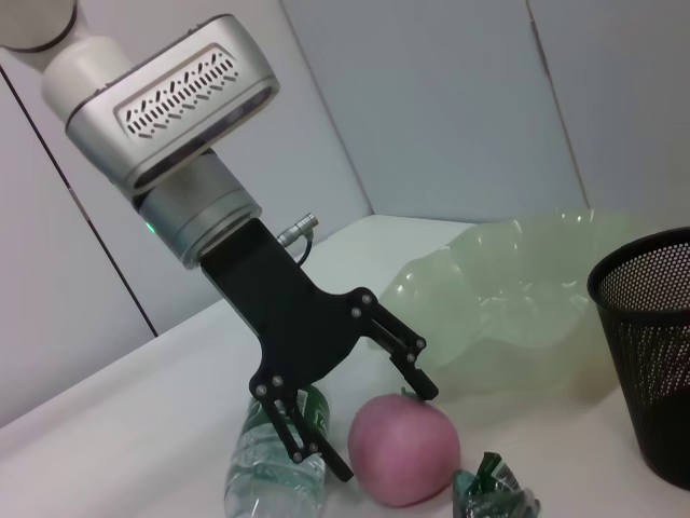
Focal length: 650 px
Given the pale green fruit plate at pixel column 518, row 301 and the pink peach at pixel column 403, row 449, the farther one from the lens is the pale green fruit plate.
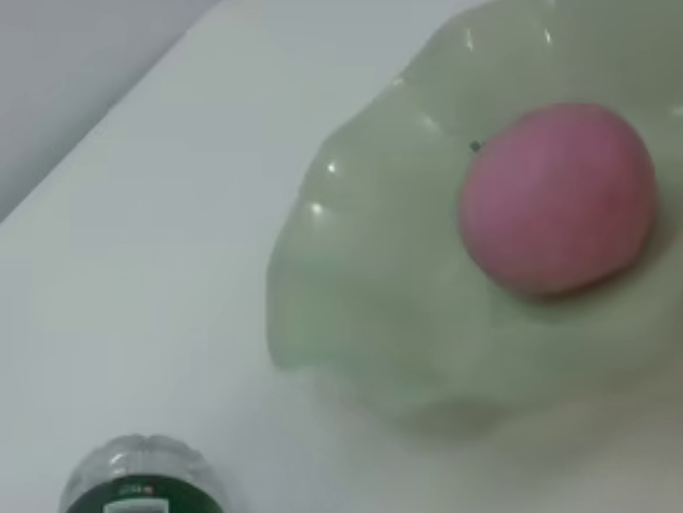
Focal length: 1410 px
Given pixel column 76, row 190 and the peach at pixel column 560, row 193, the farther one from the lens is pixel column 76, row 190.
